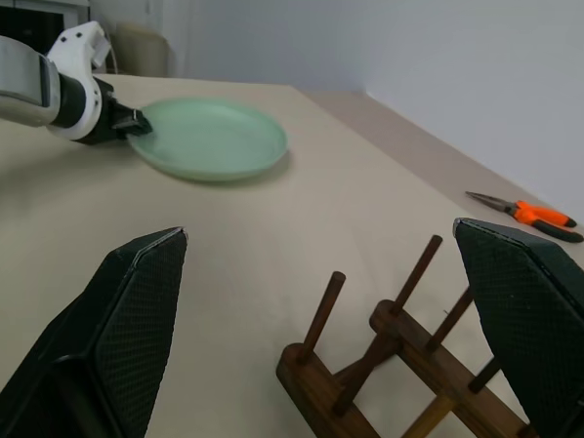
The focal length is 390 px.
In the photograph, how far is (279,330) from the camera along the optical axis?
0.288 meters

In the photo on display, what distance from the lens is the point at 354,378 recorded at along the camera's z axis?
0.219 m

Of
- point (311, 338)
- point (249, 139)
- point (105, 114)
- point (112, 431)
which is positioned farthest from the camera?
point (249, 139)

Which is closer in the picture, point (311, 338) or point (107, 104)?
point (311, 338)

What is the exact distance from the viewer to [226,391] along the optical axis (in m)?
0.242

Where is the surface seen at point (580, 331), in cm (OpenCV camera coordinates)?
(4.6, 1.8, 6.2)

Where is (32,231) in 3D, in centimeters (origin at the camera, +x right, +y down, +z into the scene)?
(-21.5, 1.1, 31.1)

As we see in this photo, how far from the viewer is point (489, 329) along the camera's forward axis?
0.288 ft

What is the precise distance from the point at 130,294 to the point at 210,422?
0.191m

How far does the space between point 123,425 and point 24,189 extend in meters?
0.365

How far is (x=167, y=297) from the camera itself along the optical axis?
86 mm

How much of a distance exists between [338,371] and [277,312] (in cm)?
6.3

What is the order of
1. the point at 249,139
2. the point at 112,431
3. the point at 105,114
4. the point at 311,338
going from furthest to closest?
the point at 249,139 > the point at 105,114 > the point at 311,338 > the point at 112,431

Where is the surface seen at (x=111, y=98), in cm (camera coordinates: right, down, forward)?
(-18.9, -12.7, 39.6)

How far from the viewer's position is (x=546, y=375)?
6.9 cm

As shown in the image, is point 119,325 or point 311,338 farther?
point 311,338

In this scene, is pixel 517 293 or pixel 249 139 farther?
pixel 249 139

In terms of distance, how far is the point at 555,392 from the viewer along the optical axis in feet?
0.220

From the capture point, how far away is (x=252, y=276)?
0.326 meters

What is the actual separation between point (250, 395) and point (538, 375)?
205 mm

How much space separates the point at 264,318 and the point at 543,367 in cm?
23.9

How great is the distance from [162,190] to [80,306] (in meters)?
0.352

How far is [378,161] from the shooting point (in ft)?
1.948
